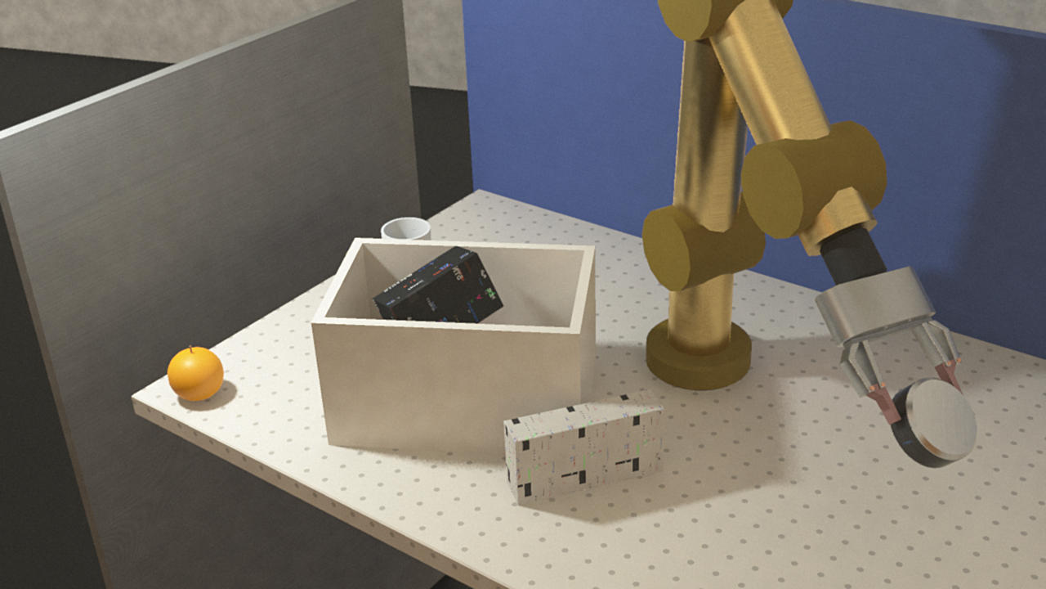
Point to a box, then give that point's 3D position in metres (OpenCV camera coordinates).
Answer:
(584,446), at (0.067, 0.165, 1.363)

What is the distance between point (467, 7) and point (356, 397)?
0.734m

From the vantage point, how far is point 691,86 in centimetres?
137.7

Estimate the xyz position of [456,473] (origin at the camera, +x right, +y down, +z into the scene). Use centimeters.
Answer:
(-7.6, 20.3, 142.7)

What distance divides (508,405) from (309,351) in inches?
14.30

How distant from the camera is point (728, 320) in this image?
154.6 cm

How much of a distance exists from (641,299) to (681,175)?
0.331m

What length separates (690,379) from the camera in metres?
1.540

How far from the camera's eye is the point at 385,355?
55.28 inches

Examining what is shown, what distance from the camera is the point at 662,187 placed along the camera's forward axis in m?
1.832

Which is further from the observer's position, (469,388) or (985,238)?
(985,238)

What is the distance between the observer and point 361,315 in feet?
5.129

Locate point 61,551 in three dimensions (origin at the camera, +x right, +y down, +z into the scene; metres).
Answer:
(-1.001, 0.558, 2.721)

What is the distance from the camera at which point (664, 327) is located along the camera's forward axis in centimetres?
161.2

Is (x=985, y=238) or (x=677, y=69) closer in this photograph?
(x=985, y=238)

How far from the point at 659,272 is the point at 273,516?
92.9 centimetres

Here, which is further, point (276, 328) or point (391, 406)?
point (276, 328)

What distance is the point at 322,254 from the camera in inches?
79.90
